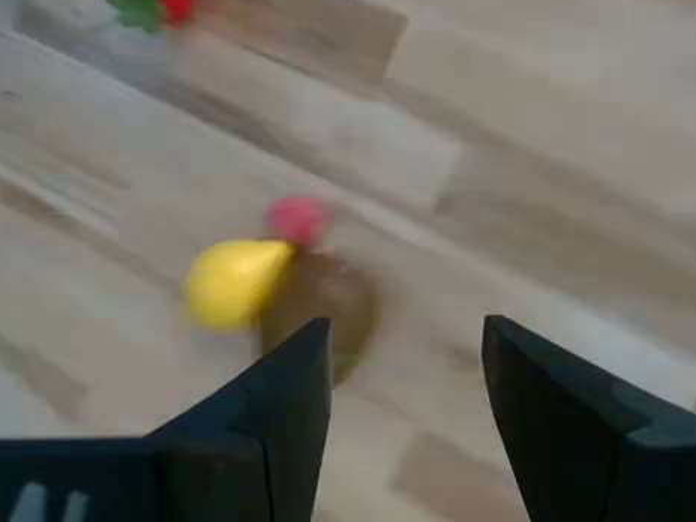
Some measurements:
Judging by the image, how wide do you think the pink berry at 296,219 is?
28 mm
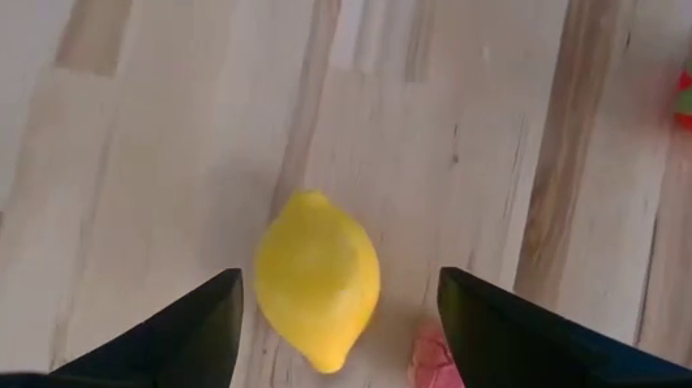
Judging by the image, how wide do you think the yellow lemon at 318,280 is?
43 mm
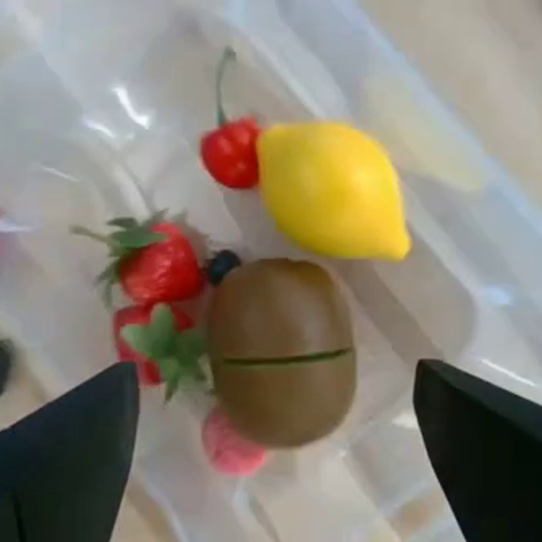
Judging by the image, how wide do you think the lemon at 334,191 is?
47 mm
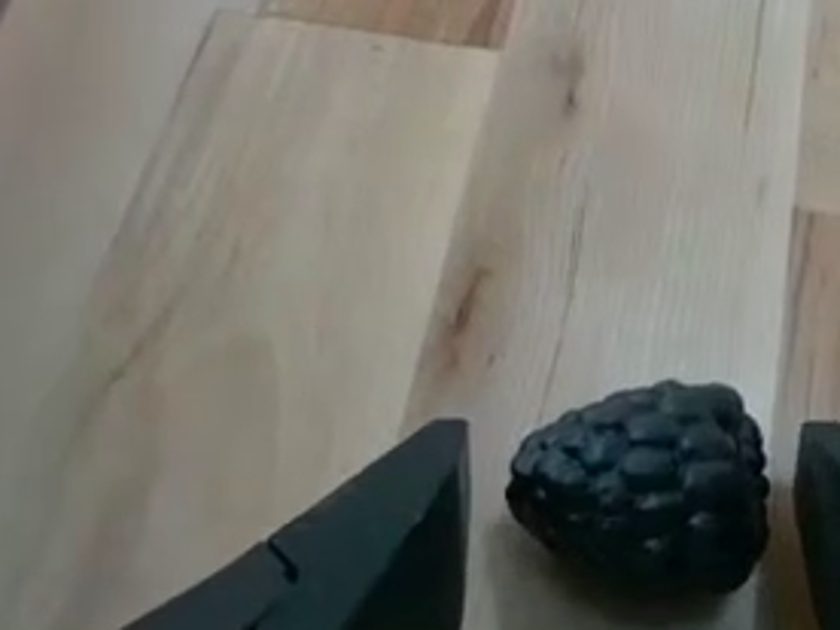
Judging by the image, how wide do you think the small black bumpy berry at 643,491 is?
28 mm
